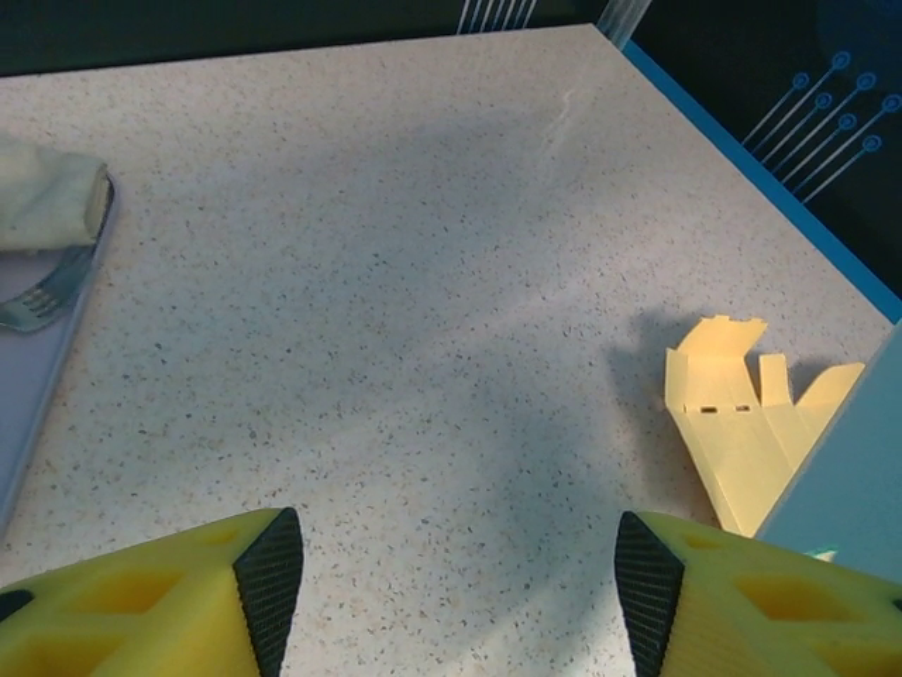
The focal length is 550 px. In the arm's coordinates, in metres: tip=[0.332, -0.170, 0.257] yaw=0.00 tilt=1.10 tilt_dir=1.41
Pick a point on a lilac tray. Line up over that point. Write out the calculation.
Lilac tray: at (33, 358)
Going straight down, the gripper lands at: (317, 654)
Offset right in the picture: about -0.185 m
Offset up in the picture: about 0.141 m
Picture right, in the arm's axes = (cos(yaw), sin(yaw)) = (cos(0.00), sin(0.00)) = (1.000, 0.000)
Picture up, in the arm's axes = (-sin(yaw), cos(yaw)) = (0.000, 1.000)
Move = offset right * picture right + offset up * picture up = -0.185 * (1.000, 0.000) + 0.141 * (0.000, 1.000) = (-0.185, 0.141) m
Goal = tip + move = (0.332, -0.170) + (-0.185, 0.141) = (0.147, -0.029) m
Length of the move = sqrt((-0.185)^2 + 0.141^2) = 0.233 m
Lined up before moving (within 0.02 m)? 0.233 >= 0.02, so no
